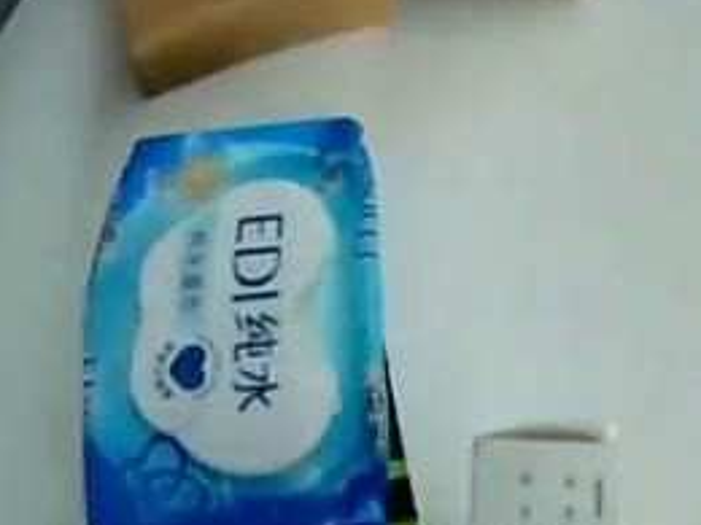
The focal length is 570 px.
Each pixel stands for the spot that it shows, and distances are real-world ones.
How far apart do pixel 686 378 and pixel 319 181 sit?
175 mm

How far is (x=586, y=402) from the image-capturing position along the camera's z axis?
0.206 meters

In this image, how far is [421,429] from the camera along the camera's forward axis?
204mm

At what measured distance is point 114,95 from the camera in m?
0.319

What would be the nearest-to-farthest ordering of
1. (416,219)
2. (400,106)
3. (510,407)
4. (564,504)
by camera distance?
(564,504) < (510,407) < (416,219) < (400,106)

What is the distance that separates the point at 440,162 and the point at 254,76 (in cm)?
12.5

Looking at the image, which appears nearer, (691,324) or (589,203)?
(691,324)

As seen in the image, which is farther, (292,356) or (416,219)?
(416,219)

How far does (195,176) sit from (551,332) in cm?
16.1

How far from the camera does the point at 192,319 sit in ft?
0.637

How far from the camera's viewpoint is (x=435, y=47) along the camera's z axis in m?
0.326

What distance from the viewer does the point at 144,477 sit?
0.550ft

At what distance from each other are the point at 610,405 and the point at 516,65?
0.210 meters

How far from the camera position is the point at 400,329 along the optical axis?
227mm

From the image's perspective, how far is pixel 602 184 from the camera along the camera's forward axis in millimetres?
267

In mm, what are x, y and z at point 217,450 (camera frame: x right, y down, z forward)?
(-44, 56, 171)

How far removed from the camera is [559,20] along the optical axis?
0.348 metres

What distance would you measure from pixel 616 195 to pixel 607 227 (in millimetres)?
23

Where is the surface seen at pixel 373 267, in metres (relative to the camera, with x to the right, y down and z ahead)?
(0.008, 0.002, 0.200)

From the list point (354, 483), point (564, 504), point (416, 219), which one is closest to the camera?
point (564, 504)

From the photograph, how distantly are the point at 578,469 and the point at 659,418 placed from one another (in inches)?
5.72

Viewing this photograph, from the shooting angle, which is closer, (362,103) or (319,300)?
(319,300)

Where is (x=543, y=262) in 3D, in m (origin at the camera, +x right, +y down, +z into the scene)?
(0.084, -0.001, 0.241)
